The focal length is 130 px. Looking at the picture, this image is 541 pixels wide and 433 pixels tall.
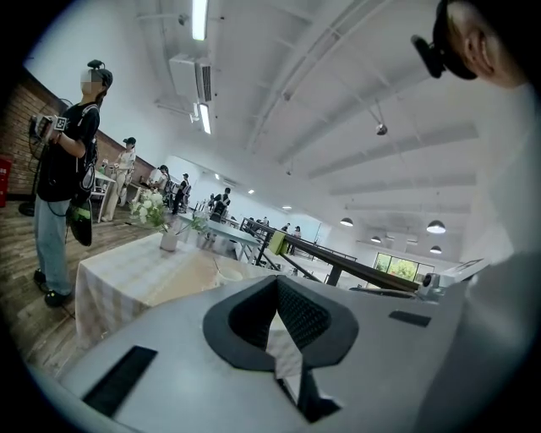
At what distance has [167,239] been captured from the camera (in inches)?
21.18
